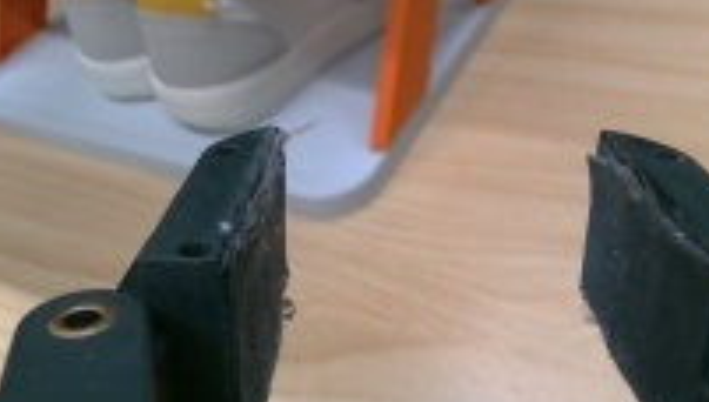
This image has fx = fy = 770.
The estimated depth of the surface at (654, 54) from the camera is 32.2 cm.
From where the picture was taken, the surface at (485, 188) is about 28.7 cm away.
The range from the camera to the surface at (319, 308) is 26.4 cm.
A straight line from the surface at (485, 188) to the surface at (340, 283) would be 6.6 cm long.
Measured in 3D, the distance from the surface at (361, 192) to the surface at (248, 40) is 7.5 cm.
The distance from the camera to the surface at (340, 283) is 26.9 cm.
The distance from the camera to the surface at (361, 192) comes out to 28.8 cm.
